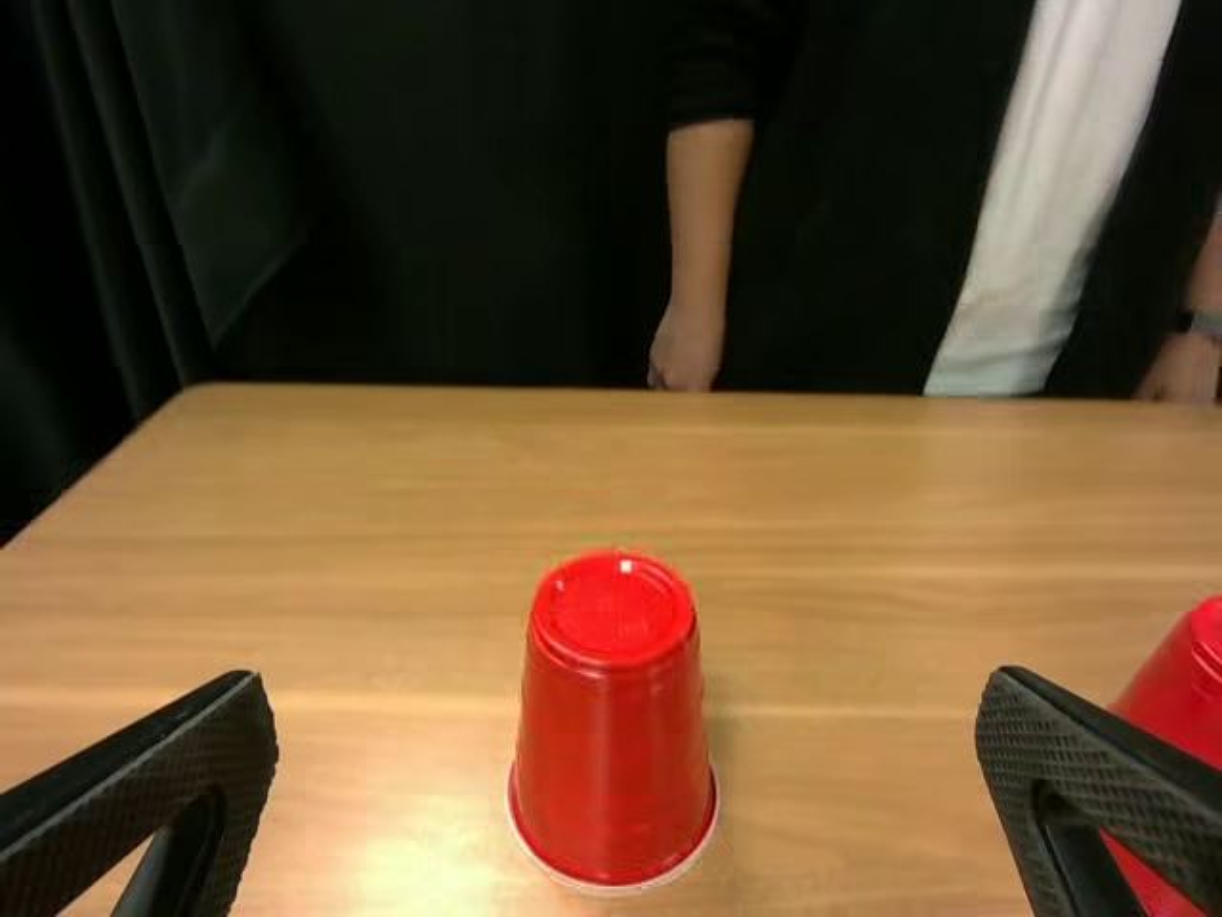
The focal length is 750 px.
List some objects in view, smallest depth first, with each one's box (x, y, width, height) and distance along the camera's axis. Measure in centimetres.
1. red plastic cup: [508, 552, 210, 340]; 27.6 cm
2. black curtain: [0, 0, 136, 543]; 73.6 cm

